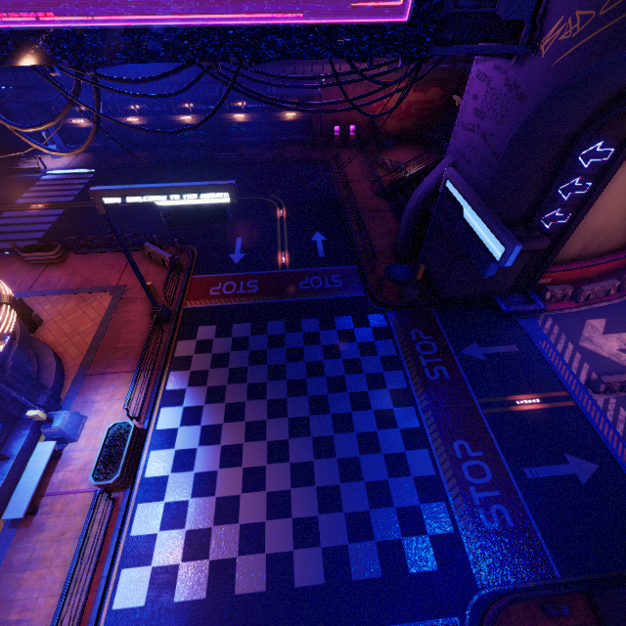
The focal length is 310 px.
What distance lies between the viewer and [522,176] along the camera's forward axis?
13.0m

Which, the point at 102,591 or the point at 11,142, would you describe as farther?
the point at 11,142

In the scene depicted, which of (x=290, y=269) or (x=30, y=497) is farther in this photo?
(x=290, y=269)

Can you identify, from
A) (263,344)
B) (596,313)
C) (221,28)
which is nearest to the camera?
(221,28)

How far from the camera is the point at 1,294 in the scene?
1132 cm

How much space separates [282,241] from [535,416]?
1725 cm

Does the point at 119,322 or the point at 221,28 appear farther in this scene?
the point at 119,322

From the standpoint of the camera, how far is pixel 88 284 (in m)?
18.7

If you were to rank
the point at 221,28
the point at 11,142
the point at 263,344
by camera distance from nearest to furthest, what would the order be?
the point at 221,28 → the point at 263,344 → the point at 11,142

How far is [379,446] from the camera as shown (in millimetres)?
12547

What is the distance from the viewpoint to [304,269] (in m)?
19.8

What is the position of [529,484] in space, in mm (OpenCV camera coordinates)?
(8036, 6367, 11609)

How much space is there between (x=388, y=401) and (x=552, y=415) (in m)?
6.91

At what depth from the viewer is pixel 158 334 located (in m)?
16.2

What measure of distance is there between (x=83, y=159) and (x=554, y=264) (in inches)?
1588

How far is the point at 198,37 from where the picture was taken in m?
9.23

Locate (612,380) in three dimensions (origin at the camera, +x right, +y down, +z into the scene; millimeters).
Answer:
(12990, 2946, 13562)

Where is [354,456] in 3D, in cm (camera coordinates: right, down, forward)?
(163, 563, 1230)

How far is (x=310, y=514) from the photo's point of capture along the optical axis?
1101cm

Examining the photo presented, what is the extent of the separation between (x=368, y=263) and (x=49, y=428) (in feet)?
57.2

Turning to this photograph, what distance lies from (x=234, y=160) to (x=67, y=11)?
22.8 m

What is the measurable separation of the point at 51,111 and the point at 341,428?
38.3 metres

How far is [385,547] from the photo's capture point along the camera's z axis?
10.4 metres
